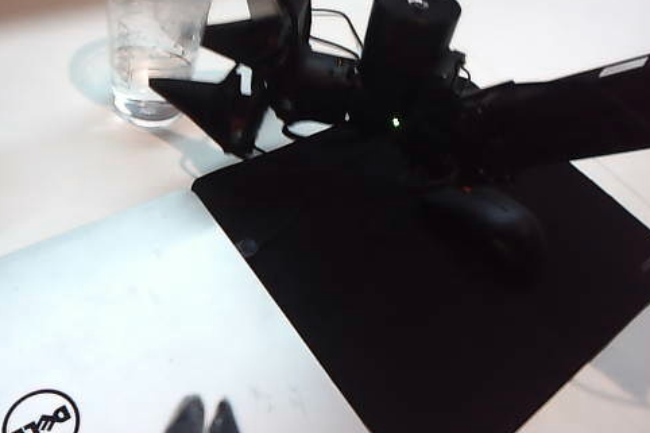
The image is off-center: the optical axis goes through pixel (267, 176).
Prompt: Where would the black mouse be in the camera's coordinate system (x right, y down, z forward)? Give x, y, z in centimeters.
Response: [17.4, 3.3, 50.6]

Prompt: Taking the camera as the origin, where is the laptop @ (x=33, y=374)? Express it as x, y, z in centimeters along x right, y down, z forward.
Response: [-13.7, 11.5, 35.9]

